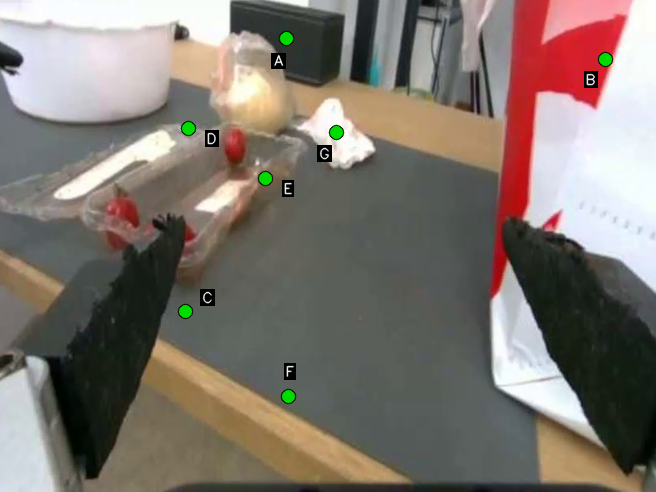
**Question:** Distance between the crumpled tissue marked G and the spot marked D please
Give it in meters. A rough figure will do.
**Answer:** About 0.19m

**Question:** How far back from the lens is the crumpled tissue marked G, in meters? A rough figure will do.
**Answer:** About 0.46m

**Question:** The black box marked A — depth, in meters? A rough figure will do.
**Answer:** About 0.74m

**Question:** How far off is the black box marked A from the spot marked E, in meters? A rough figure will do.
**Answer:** About 0.46m

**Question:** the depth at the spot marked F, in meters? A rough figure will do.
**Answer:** About 0.23m

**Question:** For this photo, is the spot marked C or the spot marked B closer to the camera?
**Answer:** The spot marked B

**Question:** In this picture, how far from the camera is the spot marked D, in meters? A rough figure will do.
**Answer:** About 0.49m

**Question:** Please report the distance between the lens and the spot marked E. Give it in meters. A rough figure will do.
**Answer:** About 0.36m

